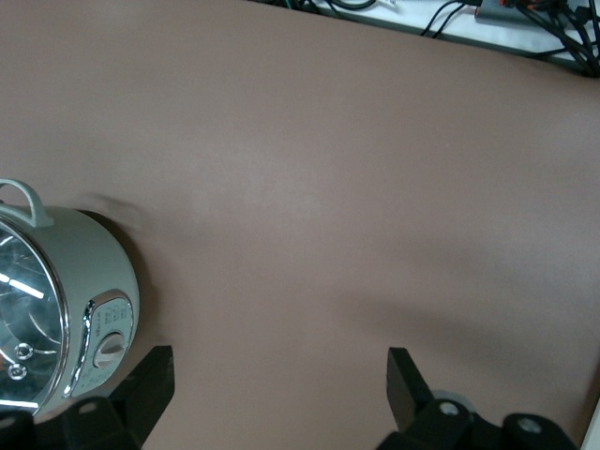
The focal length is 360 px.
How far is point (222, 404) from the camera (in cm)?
47.6
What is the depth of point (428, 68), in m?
0.424
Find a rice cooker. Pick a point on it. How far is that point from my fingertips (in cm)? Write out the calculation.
Where the fingertips would meet: pixel (280, 366), depth ~ 16.4 cm
Rice cooker: pixel (69, 297), depth ~ 36.4 cm
Ahead = object depth - fingertip depth = 36.4 - 16.4 = 20.0 cm
Right of the fingertips ~ -22.5 cm
Down from the fingertips ~ 0.7 cm
Total distance = sqrt(ahead**2 + right**2 + down**2) = sqrt(20.0**2 + (-22.5)**2 + 0.7**2) = 30.1 cm
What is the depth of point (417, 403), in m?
0.113
